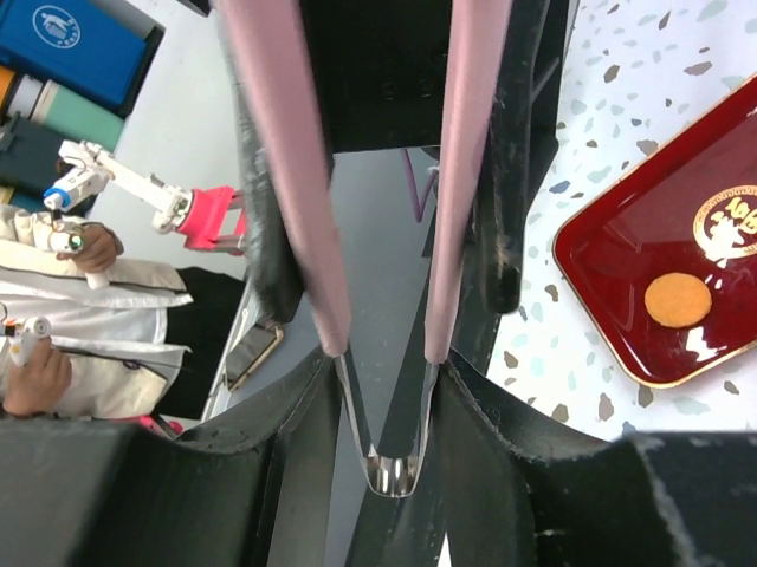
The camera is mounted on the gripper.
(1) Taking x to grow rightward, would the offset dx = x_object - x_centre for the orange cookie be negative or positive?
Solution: positive
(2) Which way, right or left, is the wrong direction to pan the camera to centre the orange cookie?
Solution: left
